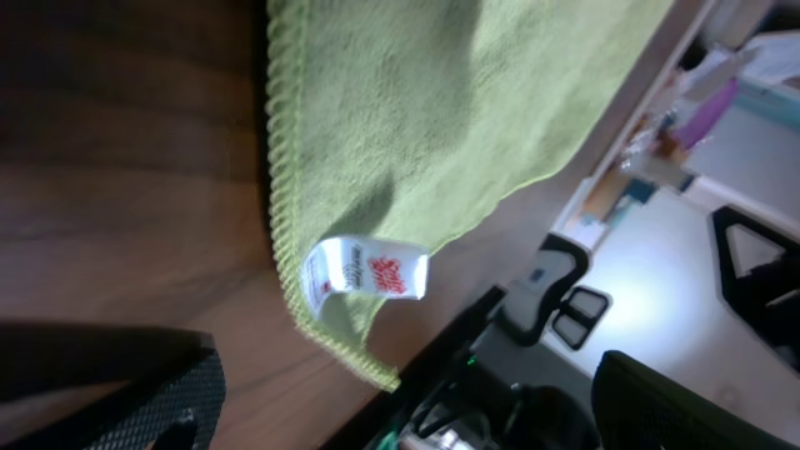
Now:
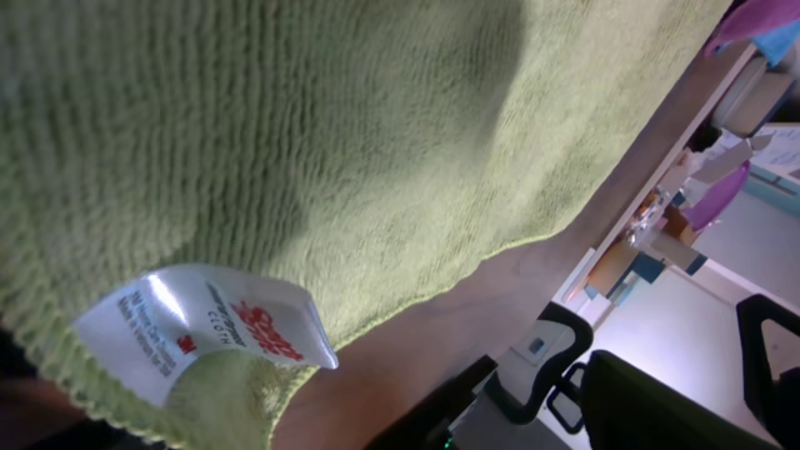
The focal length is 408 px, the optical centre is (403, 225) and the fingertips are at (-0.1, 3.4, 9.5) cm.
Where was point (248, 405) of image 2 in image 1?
[347, 326]
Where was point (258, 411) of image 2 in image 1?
[351, 332]
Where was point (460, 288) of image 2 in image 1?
[482, 225]
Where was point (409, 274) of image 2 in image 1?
[447, 219]
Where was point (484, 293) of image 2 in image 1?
[495, 229]
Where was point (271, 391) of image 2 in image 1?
[359, 318]
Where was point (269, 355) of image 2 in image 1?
[380, 291]
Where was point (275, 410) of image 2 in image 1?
[362, 330]
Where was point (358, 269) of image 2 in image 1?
[416, 220]
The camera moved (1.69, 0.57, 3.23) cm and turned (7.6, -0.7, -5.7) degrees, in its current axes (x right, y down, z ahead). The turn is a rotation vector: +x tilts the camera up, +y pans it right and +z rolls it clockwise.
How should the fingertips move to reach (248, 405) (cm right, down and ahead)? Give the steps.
In image 1: (347, 326)
Lens distortion: small
Without the rotation = (347, 326) rotated by (-7.6, 0.7, 5.7) degrees = (337, 379)
Disparity in x = 337 - 248 = 89 px
Pixels from centre = 337 - 403 = -66 px
Depth = (focal length · move right - pixels from centre · move ahead) / disparity = (408 · 1.69 - (-66) · 3.23) / 89 = (689.52 - (-213.18)) / 89 = 902.7 / 89 = 10.1 cm
Right of the camera = (x - centre x) · depth / focal length = (248 - 403) · 10.1 / 408 = -3.8 cm
Down from the camera = (y - centre y) · depth / focal length = (405 - 225) · 10.1 / 408 = 4.5 cm
From the fingertips = (right, down, depth) - fingertips = (-3.8, 4.5, 10.1) - (-0.1, 3.4, 9.5) = (-3.7, 1.1, 0.6) cm
Would closing now pinch that exact spot? maybe
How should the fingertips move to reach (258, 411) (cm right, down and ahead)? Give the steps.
In image 1: (351, 332)
Lens distortion: small
Without the rotation = (351, 332) rotated by (-7.6, 0.7, 5.7) degrees = (340, 386)
Disparity in x = 340 - 258 = 82 px
Pixels from centre = 340 - 403 = -63 px
Depth = (focal length · move right - pixels from centre · move ahead) / disparity = (408 · 1.69 - (-63) · 3.23) / 82 = (689.52 - (-203.49)) / 82 = 893.01 / 82 = 10.9 cm
Right of the camera = (x - centre x) · depth / focal length = (258 - 403) · 10.9 / 408 = -3.9 cm
Down from the camera = (y - centre y) · depth / focal length = (411 - 225) · 10.9 / 408 = 5.0 cm
From the fingertips = (right, down, depth) - fingertips = (-3.9, 5.0, 10.9) - (-0.1, 3.4, 9.5) = (-3.8, 1.6, 1.4) cm
Would closing now pinch that exact spot? no
